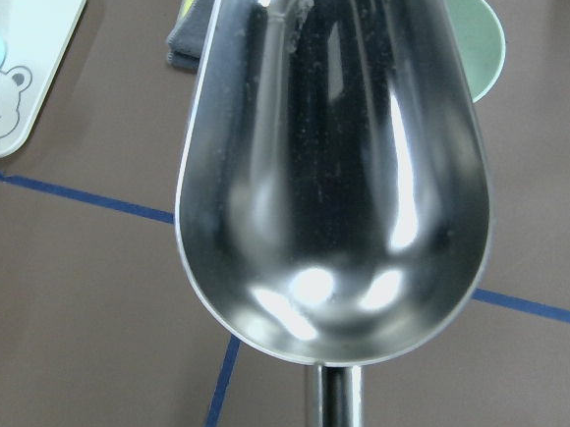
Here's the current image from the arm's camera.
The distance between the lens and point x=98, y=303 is 40.5 cm.
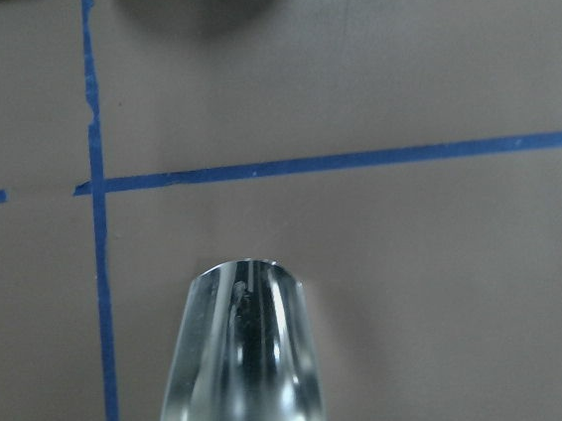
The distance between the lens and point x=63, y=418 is 32.4 cm.
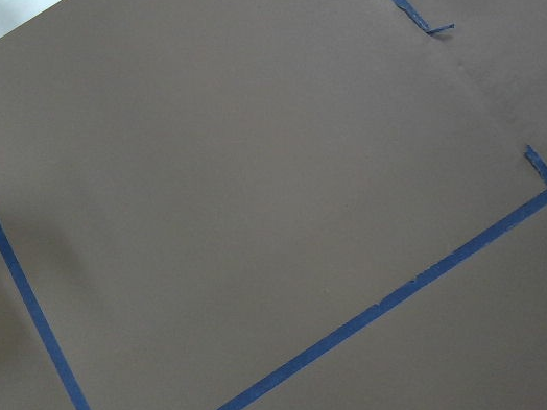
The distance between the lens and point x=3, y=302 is 40.4 cm.
